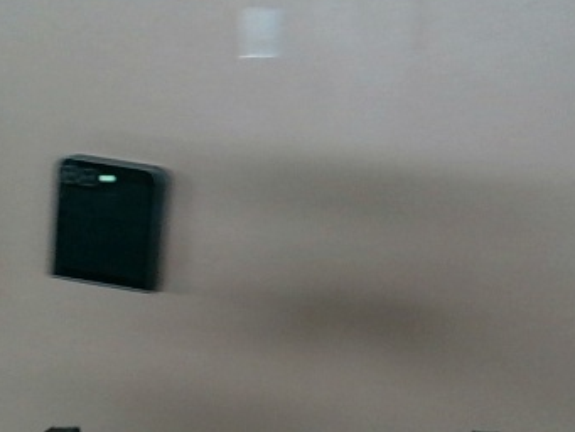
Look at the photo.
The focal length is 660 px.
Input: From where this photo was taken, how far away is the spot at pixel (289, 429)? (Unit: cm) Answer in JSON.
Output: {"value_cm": 45.6}
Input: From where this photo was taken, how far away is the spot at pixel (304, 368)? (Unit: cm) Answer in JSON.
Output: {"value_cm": 44.4}
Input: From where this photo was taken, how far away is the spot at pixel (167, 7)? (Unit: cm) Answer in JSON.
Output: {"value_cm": 40.7}
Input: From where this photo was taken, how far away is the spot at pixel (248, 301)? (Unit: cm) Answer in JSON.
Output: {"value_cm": 44.0}
